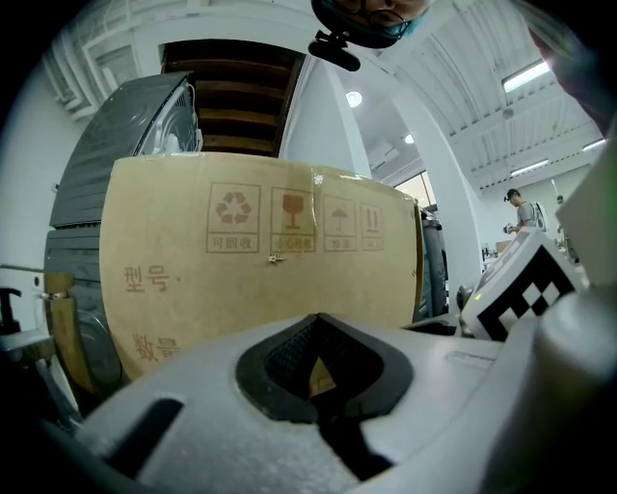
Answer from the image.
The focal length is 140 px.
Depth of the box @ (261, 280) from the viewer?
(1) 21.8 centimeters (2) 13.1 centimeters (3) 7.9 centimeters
2
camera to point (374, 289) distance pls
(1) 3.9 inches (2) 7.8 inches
2
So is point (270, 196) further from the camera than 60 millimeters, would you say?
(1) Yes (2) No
1
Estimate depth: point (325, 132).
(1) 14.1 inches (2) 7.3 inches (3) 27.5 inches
3
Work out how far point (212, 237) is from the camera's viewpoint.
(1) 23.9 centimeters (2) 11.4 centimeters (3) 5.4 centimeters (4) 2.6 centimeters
2
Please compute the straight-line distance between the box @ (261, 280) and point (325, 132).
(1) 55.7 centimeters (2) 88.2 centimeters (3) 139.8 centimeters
2
